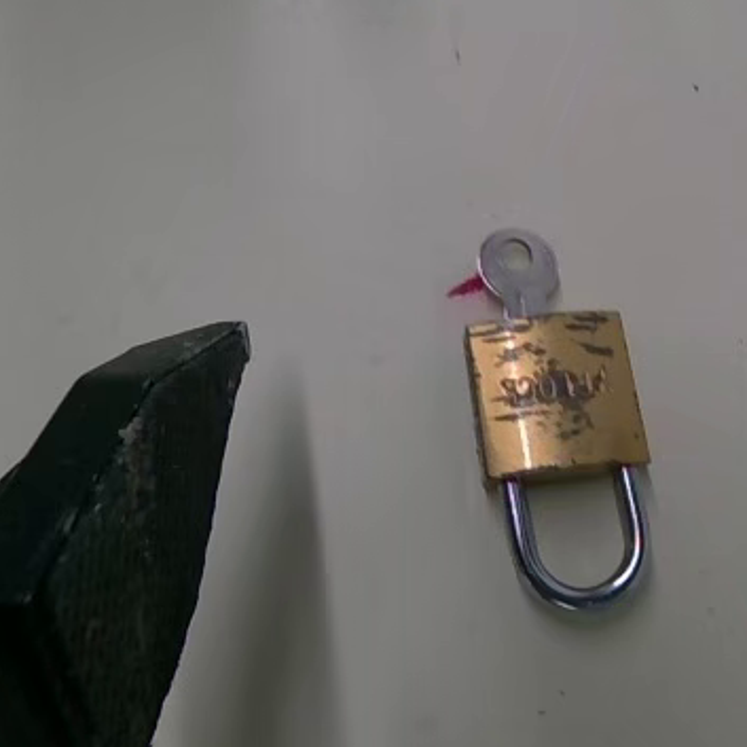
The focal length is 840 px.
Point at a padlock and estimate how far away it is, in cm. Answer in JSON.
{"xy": [553, 384], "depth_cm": 12.0}
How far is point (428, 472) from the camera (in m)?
0.123
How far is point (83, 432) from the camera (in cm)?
6.9
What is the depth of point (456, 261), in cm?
13.7
